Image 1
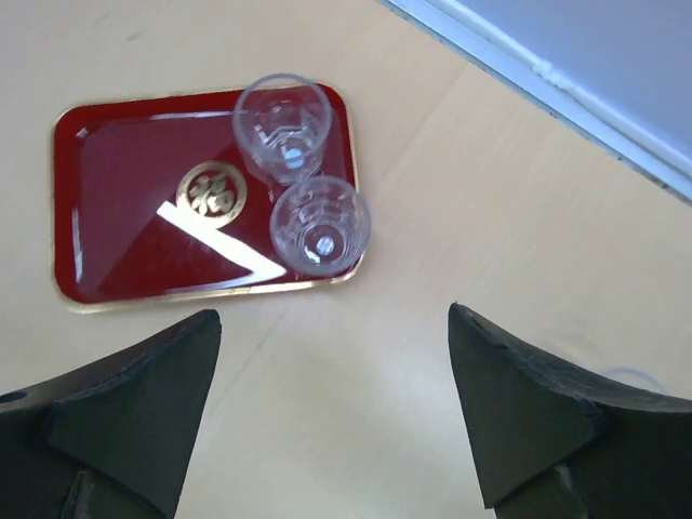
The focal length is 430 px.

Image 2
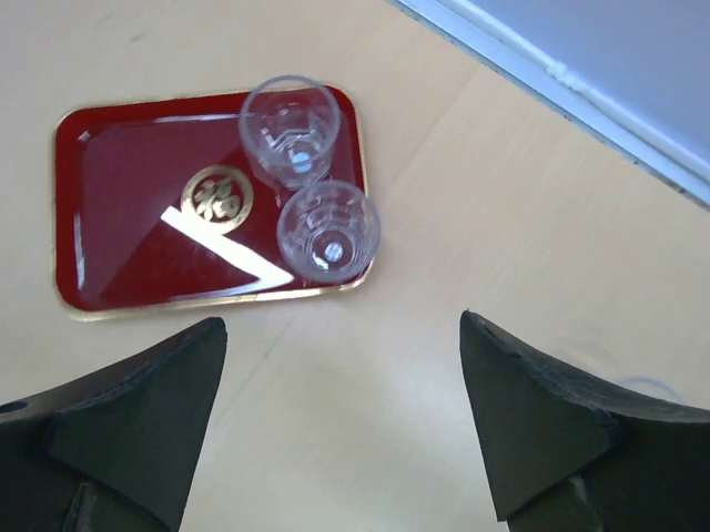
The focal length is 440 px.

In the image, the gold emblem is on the left.
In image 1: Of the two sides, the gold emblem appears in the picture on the left.
